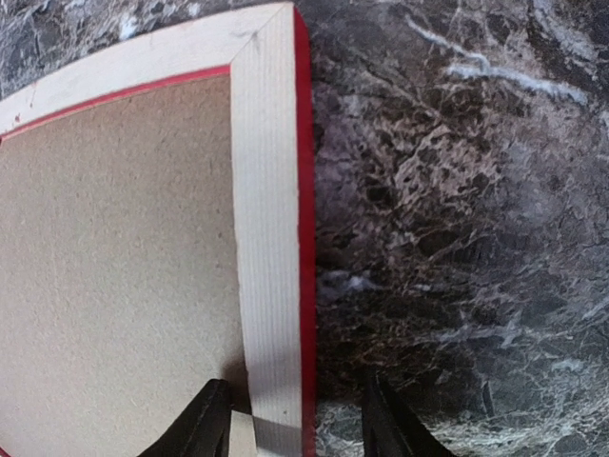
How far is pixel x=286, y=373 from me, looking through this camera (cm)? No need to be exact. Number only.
8

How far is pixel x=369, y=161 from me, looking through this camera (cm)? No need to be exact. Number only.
9

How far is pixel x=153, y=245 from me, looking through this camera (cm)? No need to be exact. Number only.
10

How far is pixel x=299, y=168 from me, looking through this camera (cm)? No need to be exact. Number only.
7

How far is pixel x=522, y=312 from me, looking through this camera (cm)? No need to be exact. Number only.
8

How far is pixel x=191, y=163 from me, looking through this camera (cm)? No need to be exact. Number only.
9

